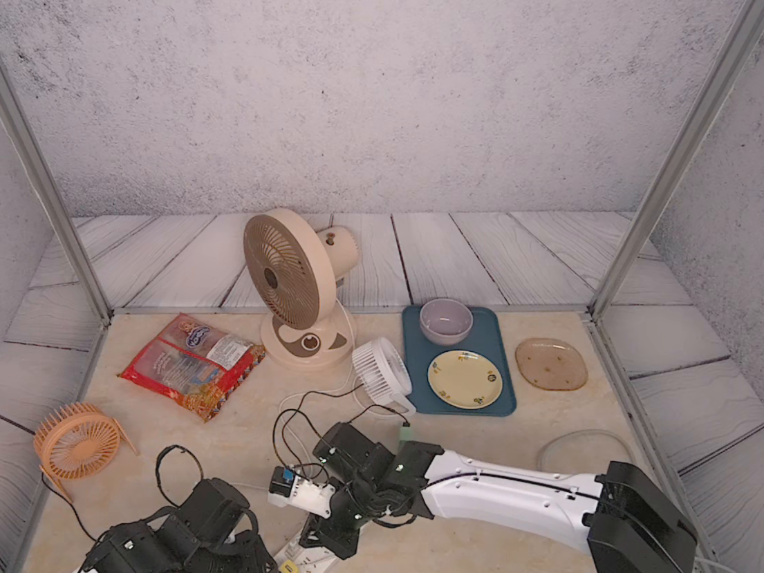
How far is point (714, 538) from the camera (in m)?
0.913
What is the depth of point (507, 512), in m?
0.522
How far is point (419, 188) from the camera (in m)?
1.040
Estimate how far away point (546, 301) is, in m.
1.267
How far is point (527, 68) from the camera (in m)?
0.867
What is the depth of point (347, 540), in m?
0.708
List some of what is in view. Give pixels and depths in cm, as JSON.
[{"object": "red snack bag", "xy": [198, 366], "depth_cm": 107.3}, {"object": "teal tray", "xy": [474, 376], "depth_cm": 109.5}, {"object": "small white fan", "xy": [382, 369], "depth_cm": 96.7}, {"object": "brown glass plate", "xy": [549, 364], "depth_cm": 112.9}, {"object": "yellow round plate", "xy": [463, 379], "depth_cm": 109.3}, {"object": "purple bowl", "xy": [444, 321], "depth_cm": 116.7}]
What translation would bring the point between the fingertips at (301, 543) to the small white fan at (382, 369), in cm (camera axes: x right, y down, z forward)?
14.2, -25.4, 18.4
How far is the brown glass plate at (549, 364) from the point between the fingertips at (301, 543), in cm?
67.8
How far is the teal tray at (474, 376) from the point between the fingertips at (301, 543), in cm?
52.4
